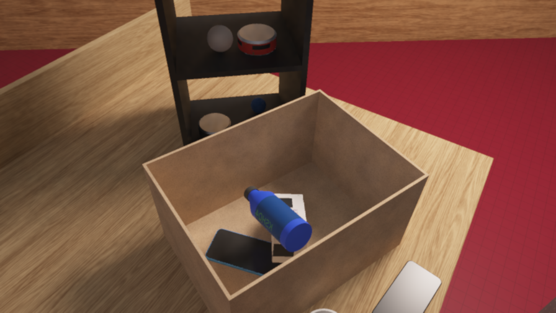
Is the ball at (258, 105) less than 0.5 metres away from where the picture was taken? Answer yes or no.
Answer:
no
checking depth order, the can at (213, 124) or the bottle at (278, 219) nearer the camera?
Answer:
Of the can at (213, 124) and the bottle at (278, 219), the shallower in depth is the bottle.
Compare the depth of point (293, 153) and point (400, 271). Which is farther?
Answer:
Comparing how far point (293, 153) and point (400, 271) are from the camera, the farther is point (293, 153).
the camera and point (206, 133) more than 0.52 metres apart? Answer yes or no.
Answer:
yes
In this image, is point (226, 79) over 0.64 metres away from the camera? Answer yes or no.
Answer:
yes
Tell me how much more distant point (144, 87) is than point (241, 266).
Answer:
How much farther point (144, 87) is than point (241, 266) from the camera: 0.429 metres.
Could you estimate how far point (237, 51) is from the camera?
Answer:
The range from the camera to point (237, 51) is 0.881 metres.
